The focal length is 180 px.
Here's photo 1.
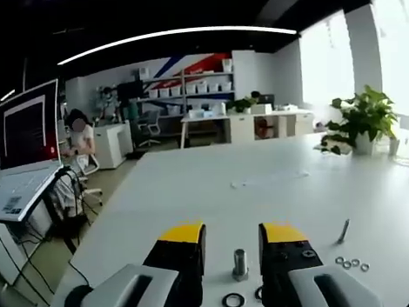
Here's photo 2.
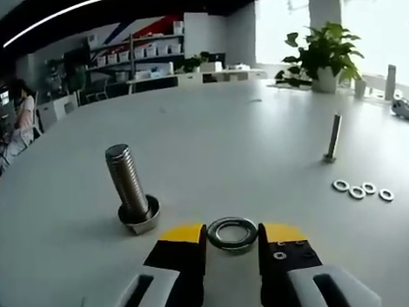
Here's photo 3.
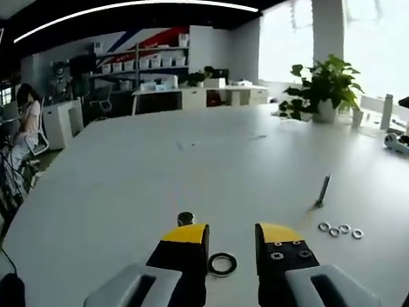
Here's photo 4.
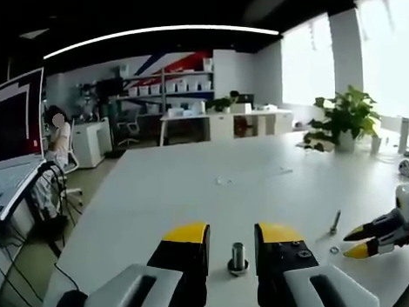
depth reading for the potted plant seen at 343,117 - 70.0 cm
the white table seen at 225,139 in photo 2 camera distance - 27.0 cm
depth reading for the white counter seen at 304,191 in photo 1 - 49.8 cm
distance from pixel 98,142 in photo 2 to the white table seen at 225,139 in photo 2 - 23.8 cm
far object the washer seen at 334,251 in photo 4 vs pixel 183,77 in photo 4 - Pixel 183,77 in photo 4
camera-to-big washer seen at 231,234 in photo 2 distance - 12.0 cm
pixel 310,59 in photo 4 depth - 278.5 cm
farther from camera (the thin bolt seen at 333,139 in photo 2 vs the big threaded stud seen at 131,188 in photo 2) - The thin bolt
